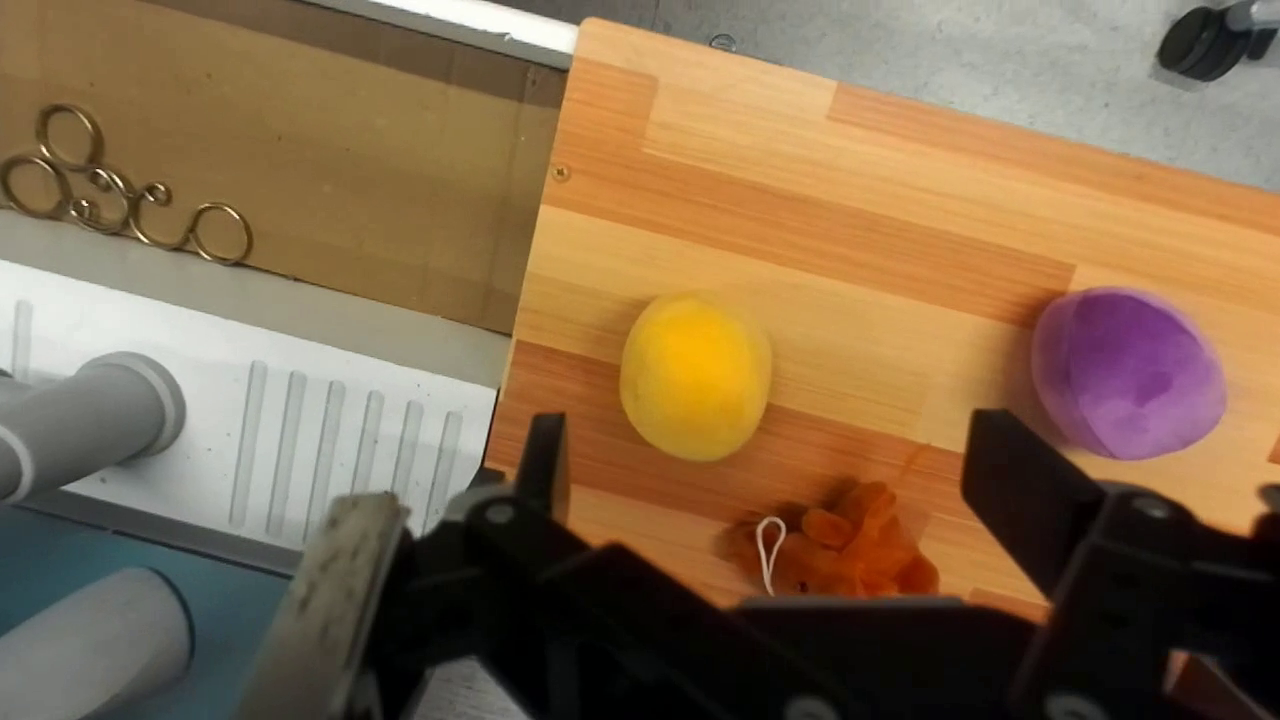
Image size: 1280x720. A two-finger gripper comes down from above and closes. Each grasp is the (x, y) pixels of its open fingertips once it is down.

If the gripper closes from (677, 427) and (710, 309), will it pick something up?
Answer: No

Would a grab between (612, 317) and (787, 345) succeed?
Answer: Yes

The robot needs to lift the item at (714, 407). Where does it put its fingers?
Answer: [[595, 380], [791, 358]]

